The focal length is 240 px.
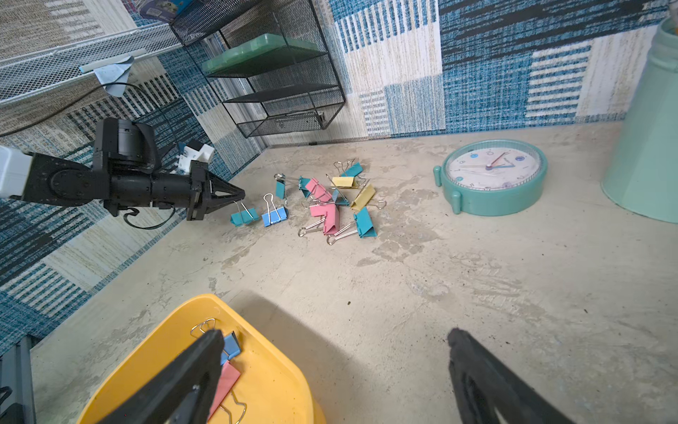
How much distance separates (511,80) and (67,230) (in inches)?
38.59

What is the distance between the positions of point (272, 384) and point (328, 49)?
0.624 metres

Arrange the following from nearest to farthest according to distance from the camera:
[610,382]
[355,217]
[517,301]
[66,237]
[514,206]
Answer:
[610,382] → [517,301] → [514,206] → [355,217] → [66,237]

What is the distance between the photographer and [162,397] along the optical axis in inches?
2.53

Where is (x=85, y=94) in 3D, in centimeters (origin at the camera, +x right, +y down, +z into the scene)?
(-57.2, -24.7, 54.4)

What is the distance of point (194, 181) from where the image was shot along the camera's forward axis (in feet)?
1.363

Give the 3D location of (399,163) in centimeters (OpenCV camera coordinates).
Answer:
(13.5, -9.0, 49.3)

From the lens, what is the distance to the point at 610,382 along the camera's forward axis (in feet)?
0.584

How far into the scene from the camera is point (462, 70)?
465mm

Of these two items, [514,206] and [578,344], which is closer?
[578,344]

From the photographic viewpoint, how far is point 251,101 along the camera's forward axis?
0.684 metres

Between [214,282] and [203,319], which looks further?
[214,282]

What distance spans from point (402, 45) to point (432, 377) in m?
0.538

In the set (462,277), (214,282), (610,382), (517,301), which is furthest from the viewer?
(214,282)

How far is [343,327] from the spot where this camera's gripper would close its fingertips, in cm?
20.2

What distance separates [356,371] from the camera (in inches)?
9.51

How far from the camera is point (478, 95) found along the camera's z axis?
476 millimetres

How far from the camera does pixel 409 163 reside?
0.482 metres

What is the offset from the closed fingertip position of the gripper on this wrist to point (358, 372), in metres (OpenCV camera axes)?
(0.024, 0.102, 0.145)

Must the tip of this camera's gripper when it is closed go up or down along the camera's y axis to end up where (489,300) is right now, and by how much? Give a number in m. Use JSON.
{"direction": "down", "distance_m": 0.037}

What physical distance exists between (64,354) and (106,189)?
33.0 centimetres

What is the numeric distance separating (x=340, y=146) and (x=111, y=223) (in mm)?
618

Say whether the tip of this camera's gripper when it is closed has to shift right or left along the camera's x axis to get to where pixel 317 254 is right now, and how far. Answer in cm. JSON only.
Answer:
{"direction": "left", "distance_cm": 2.9}

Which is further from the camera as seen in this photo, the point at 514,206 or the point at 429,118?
the point at 429,118

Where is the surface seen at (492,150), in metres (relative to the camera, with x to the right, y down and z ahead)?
(0.244, -0.086, 0.369)

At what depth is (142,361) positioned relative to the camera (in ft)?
0.899

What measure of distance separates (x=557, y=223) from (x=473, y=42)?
0.335 meters
